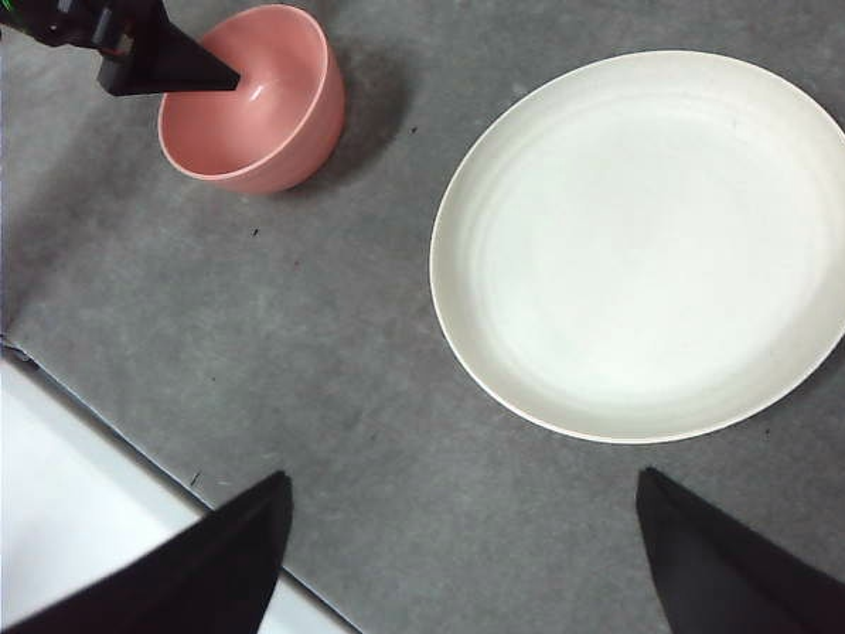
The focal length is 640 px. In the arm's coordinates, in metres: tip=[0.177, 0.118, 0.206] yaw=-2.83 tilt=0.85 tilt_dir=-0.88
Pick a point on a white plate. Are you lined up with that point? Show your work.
White plate: at (653, 244)
Spot straight below the gripper: (623, 559)
Offset right in the picture ~ 0.029 m
Offset up in the picture ~ 0.148 m
Picture right, in the arm's axes = (cos(yaw), sin(yaw)) = (cos(-2.83), sin(-2.83)) = (-0.952, -0.307)
Picture up, in the arm's axes = (-sin(yaw), cos(yaw)) = (0.307, -0.952)
Move = offset right * picture right + offset up * picture up = 0.029 * (-0.952, -0.307) + 0.148 * (0.307, -0.952) = (0.018, -0.150) m
Goal = tip + move = (0.177, 0.118) + (0.018, -0.150) = (0.195, -0.032) m
Distance to move = sqrt(0.018**2 + (-0.150)**2) = 0.151 m
Lined up (within 0.02 m)? 0.151 >= 0.02, so no
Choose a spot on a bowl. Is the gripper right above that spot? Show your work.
Bowl: at (259, 137)
Spot straight below the gripper: (623, 559)
Offset right in the picture ~ -0.216 m
Offset up in the picture ~ 0.270 m
Picture right, in the arm's axes = (cos(yaw), sin(yaw)) = (cos(-2.83), sin(-2.83)) = (-0.952, -0.307)
Picture up, in the arm's axes = (-sin(yaw), cos(yaw)) = (0.307, -0.952)
Move = offset right * picture right + offset up * picture up = -0.216 * (-0.952, -0.307) + 0.270 * (0.307, -0.952) = (0.289, -0.191) m
Goal = tip + move = (0.177, 0.118) + (0.289, -0.191) = (0.466, -0.073) m
Distance to move = sqrt(0.289**2 + (-0.191)**2) = 0.346 m
Lined up (within 0.02 m)? 0.346 >= 0.02, so no
